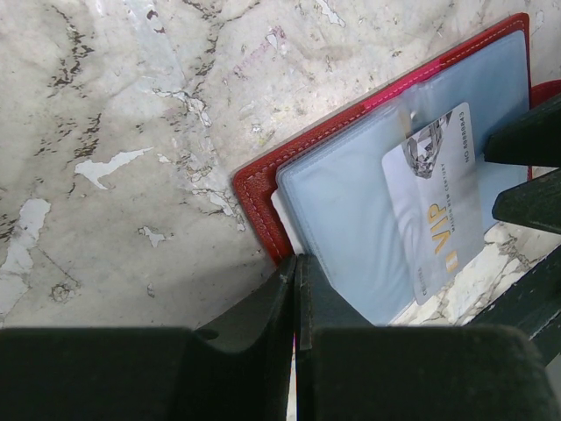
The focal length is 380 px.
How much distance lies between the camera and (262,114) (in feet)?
0.428

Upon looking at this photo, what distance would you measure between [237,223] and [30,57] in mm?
73

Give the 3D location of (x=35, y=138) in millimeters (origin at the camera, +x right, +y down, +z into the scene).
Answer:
(-64, -19, 105)

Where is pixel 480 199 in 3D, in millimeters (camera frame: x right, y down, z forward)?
(102, -6, 185)

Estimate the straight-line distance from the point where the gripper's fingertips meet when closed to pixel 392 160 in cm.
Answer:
5.5

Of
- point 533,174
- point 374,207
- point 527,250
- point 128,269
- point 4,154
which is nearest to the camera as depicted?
point 4,154

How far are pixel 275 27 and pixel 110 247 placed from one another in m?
0.087

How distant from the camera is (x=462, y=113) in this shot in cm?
16.1

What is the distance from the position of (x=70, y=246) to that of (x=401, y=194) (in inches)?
4.74

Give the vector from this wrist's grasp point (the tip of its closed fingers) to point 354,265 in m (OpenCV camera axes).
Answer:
(0.023, 0.002, 0.005)

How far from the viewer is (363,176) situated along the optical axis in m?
0.145

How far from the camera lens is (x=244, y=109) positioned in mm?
127

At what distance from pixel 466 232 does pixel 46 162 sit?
0.179 metres

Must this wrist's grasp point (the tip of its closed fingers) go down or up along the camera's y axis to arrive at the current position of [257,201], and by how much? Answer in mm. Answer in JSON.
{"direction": "up", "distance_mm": 24}

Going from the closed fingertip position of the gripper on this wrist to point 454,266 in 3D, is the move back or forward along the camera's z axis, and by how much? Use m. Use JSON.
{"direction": "forward", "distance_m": 0.041}

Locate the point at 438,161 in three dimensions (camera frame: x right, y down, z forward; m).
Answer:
(0.070, -0.021, 0.162)

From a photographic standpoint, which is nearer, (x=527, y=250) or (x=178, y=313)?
(x=178, y=313)

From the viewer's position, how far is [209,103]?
12.2cm

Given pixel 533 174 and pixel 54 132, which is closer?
pixel 54 132

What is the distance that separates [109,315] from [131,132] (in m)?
0.059

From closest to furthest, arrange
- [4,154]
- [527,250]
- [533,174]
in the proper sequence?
[4,154]
[533,174]
[527,250]

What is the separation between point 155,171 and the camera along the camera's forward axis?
0.121 m

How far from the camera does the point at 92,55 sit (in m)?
0.105

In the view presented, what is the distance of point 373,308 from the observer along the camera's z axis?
16.7 centimetres

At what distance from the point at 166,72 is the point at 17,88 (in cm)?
3.6

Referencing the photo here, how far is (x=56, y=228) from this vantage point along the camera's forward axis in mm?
113

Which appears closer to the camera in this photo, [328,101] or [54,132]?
[54,132]
